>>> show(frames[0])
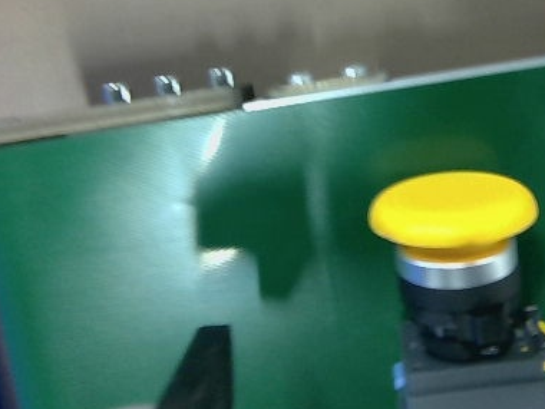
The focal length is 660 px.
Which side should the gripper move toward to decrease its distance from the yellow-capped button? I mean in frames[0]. Right
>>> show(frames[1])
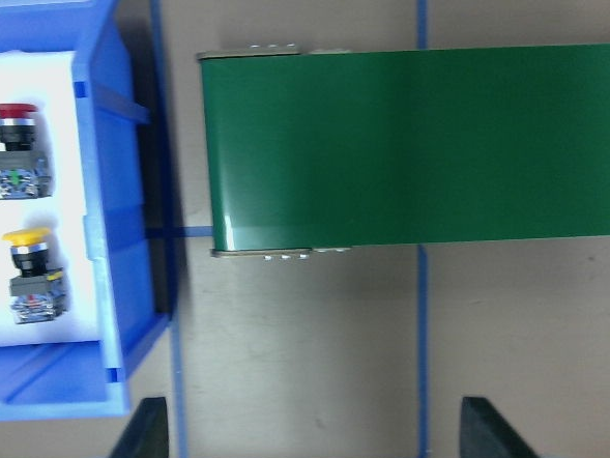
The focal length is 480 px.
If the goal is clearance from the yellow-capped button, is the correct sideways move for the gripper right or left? Right
